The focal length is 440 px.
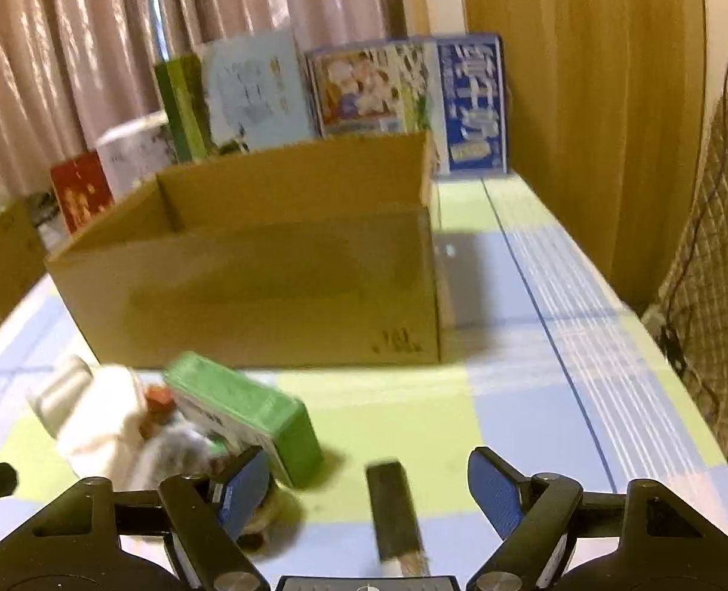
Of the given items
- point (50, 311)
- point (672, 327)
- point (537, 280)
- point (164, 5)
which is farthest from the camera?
point (164, 5)

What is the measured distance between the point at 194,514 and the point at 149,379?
35.1 centimetres

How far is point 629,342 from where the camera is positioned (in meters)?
0.326

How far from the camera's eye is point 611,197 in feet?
2.558

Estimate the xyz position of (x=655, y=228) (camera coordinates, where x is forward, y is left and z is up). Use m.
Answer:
(0.814, -0.626, 0.164)

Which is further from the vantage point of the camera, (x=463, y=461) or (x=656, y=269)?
(x=656, y=269)

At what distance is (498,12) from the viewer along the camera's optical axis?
60.5 cm

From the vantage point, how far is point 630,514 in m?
0.065

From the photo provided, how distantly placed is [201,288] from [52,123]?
1651 millimetres

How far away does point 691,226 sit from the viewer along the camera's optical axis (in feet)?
2.275

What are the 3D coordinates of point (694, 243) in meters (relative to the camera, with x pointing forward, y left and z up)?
(0.684, -0.631, 0.121)

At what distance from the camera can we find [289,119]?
1.957ft

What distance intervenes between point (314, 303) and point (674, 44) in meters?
0.848

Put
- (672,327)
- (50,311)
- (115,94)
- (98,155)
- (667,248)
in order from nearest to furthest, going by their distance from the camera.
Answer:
(50,311) < (98,155) < (672,327) < (667,248) < (115,94)

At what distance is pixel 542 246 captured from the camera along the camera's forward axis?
0.471m

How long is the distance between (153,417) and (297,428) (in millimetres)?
146

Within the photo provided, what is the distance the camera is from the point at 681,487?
0.673ft

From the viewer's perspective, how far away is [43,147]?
57.00 inches

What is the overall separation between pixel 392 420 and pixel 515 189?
448 mm

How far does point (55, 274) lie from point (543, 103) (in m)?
0.752

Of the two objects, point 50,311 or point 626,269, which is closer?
point 50,311

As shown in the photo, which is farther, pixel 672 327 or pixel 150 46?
pixel 150 46

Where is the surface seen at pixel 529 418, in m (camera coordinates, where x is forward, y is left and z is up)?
(0.280, -0.112, -0.081)
